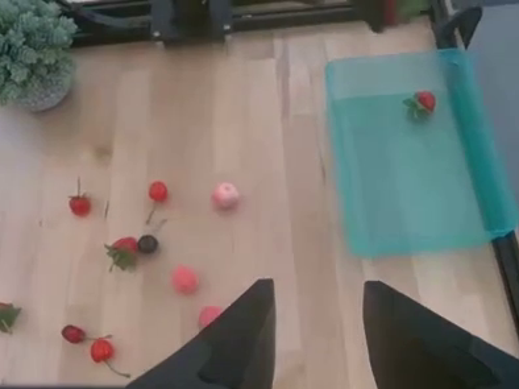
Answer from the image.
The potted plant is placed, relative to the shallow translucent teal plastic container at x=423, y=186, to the left in this shot.
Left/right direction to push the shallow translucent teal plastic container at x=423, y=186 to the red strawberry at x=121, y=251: left.
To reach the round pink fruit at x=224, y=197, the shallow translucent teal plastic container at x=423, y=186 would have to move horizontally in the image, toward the left.
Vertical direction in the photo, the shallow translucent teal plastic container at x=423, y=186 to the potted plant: up.
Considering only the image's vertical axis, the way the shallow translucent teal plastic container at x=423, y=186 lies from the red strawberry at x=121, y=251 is up.
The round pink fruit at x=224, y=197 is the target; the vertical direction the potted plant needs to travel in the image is down.
